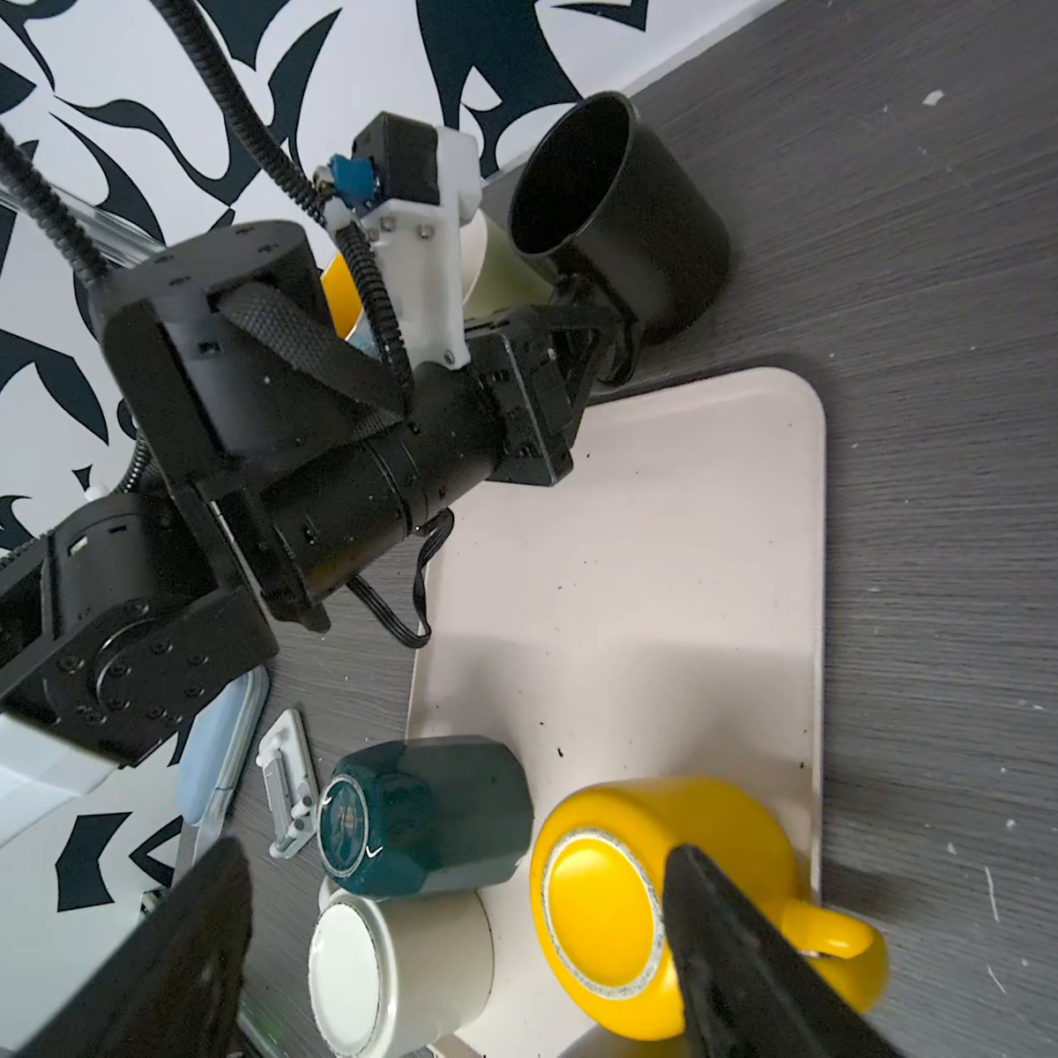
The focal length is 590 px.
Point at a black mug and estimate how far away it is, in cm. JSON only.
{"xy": [613, 214], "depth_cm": 27.8}
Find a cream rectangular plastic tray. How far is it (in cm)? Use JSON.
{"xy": [625, 592], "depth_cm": 34.8}
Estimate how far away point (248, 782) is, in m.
0.611
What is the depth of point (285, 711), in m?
0.570
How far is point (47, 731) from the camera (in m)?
0.197
